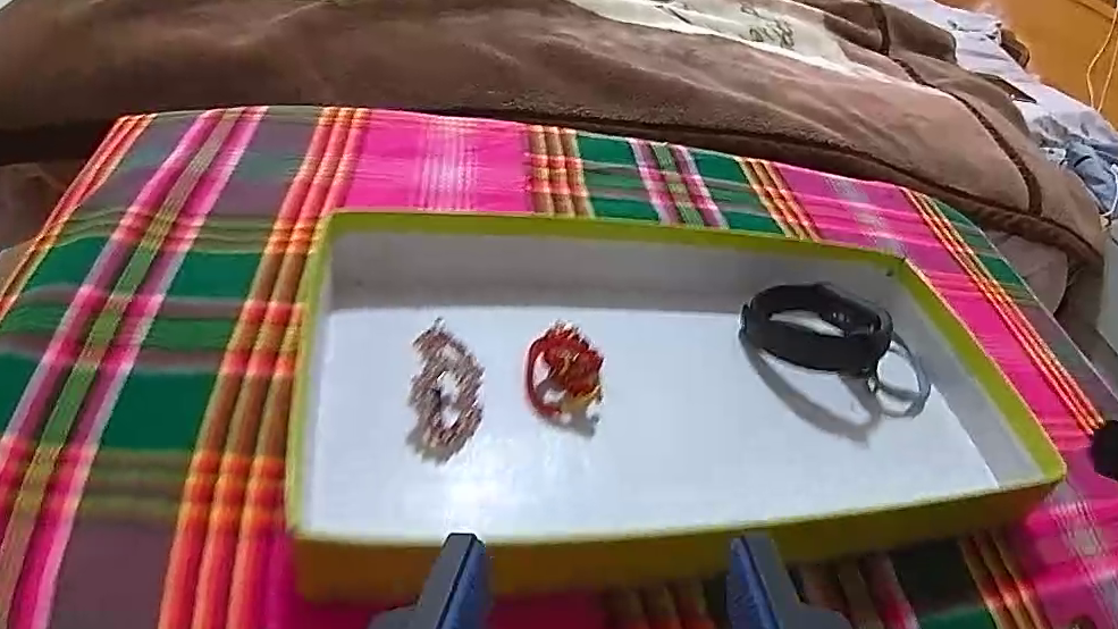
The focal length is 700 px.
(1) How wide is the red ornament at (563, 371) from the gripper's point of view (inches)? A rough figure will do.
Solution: 1 inch
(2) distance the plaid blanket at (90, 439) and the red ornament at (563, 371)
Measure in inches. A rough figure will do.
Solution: 7 inches
